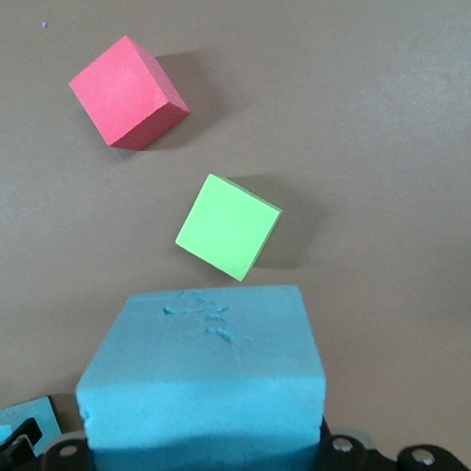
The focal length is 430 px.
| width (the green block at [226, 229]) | 60 millimeters |
